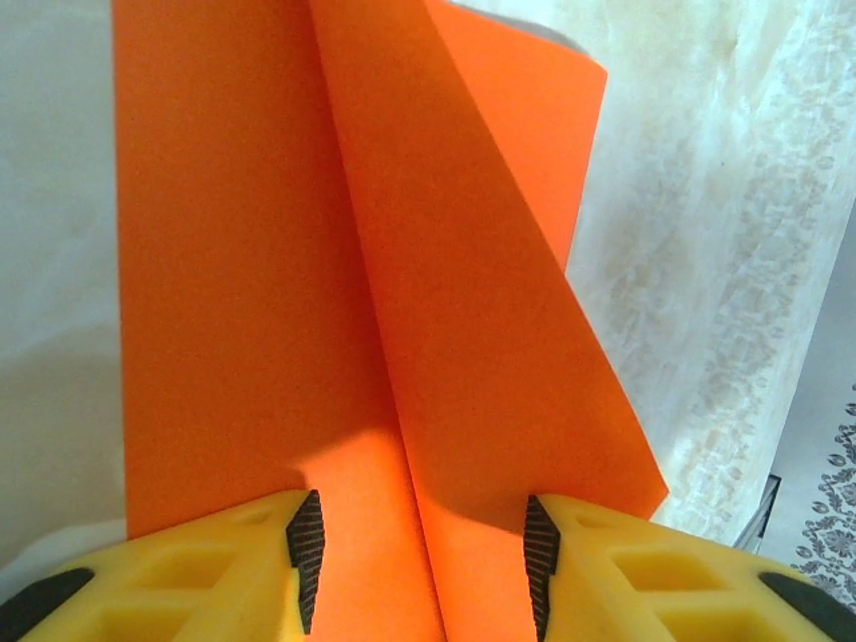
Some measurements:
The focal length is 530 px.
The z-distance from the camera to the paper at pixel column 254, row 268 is 74mm.
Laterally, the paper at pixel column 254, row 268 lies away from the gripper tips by 24mm left.
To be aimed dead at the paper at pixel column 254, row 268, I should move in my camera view up.
